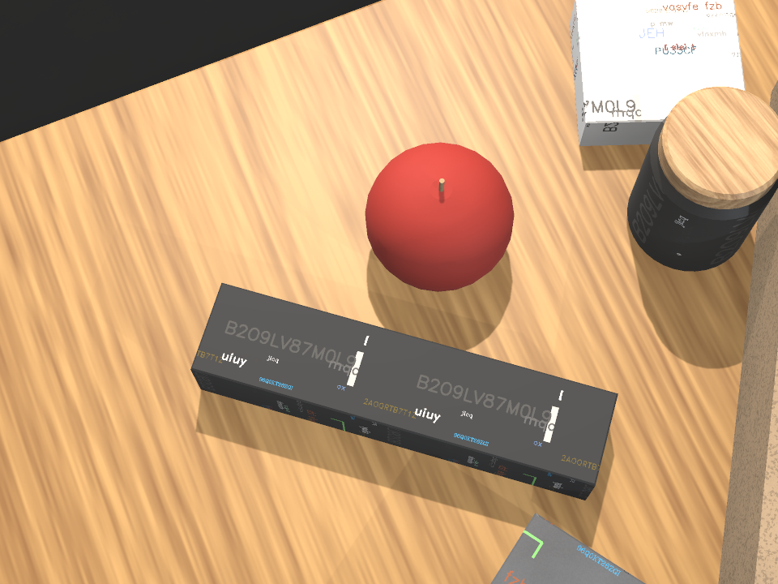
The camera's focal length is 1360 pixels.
- the box located at 647,62/the jar located at 705,178 farther from lens: The box.
- measured depth of the spot at pixel 448,431: 0.64 metres.
- farther from camera (the spot at pixel 763,580 vs the spot at pixel 21,406): The spot at pixel 21,406.
